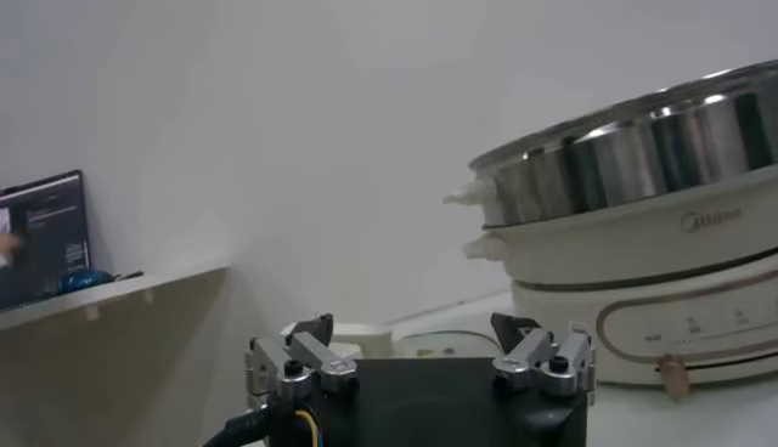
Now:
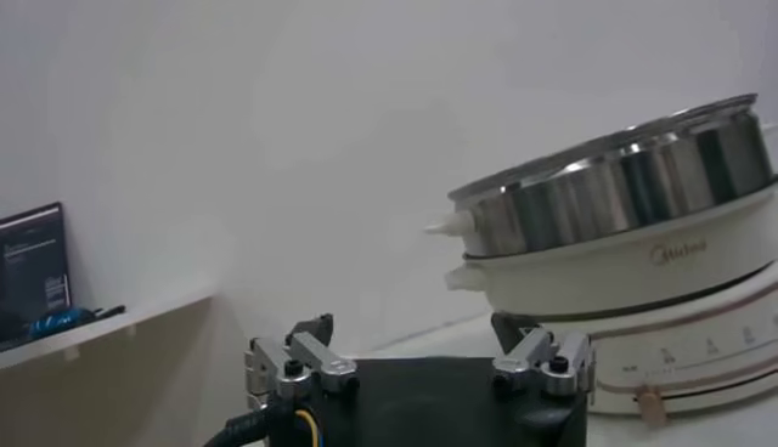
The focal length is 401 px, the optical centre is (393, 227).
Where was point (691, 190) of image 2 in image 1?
[728, 153]
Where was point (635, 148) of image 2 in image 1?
[666, 112]
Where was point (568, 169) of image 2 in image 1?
[594, 133]
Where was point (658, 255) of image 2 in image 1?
[689, 222]
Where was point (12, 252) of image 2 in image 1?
[34, 217]
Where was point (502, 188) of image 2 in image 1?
[525, 155]
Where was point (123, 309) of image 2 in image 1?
[141, 274]
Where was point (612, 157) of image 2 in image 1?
[641, 121]
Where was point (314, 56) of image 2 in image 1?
[333, 27]
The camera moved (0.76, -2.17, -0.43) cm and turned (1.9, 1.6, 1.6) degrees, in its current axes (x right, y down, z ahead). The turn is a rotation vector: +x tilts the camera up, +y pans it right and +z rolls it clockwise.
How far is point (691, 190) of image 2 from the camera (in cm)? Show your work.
Match in image 1: (728, 153)
Lens distortion: small
Corrected for the turn = (728, 153) rotated by (-1.9, -1.6, -1.6) degrees = (706, 159)
Shift in y = 159 - 190 = -31 px
Pixels from centre = 159 - 227 = -68 px
Depth = (focal length × move down - pixels from centre × move ahead) / shift = (401 × (-2.17) - (-68) × (-0.43)) / (-31) = (-870.17 - 29.24) / (-31) = -899.41 / (-31) = 29.0 cm
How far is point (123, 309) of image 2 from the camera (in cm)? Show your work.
Match in image 1: (141, 274)
Lens distortion: small
Corrected for the turn = (141, 274) rotated by (-1.9, -1.6, -1.6) degrees = (125, 296)
Shift in y = 296 - 309 = -13 px
Pixels from centre = 296 - 227 = 69 px
Depth = (focal length × move down - pixels from centre × move ahead) / shift = (401 × (-2.17) - 69 × (-0.43)) / (-13) = (-870.17 - (-29.67)) / (-13) = -840.5 / (-13) = 64.7 cm
